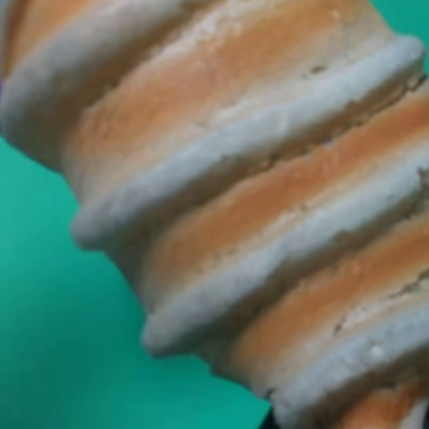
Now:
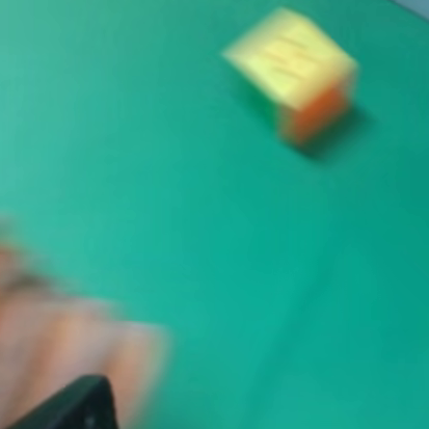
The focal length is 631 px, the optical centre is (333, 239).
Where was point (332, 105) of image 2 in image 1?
out of view
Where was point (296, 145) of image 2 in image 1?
out of view
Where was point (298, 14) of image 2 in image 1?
out of view
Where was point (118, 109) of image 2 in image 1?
out of view
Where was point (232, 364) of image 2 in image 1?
out of view
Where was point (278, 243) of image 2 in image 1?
out of view
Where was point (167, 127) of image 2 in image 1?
out of view
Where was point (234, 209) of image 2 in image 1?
out of view
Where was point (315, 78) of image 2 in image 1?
out of view
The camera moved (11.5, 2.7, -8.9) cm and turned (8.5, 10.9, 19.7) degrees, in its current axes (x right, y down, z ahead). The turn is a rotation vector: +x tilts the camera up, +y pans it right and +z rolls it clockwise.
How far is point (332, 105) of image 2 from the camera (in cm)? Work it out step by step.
In image 1: out of view, so can't triangulate
Depth by eye ≈ 47.7 cm
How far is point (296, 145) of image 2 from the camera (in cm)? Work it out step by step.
In image 1: out of view, so can't triangulate
Depth by eye ≈ 48.1 cm
